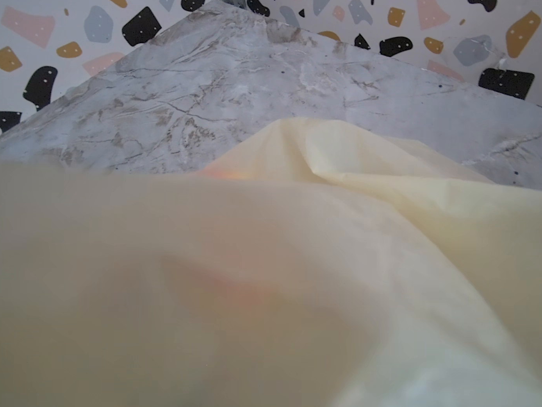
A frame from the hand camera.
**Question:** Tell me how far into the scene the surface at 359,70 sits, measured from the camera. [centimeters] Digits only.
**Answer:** 31.2

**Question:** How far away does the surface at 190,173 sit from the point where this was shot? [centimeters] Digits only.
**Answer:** 25.1

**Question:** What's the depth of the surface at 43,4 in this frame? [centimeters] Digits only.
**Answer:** 33.2

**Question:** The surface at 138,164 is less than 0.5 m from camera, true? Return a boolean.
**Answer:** true

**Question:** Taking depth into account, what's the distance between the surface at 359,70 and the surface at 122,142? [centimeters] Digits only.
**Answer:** 26.9

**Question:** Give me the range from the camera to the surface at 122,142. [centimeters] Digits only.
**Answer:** 28.7

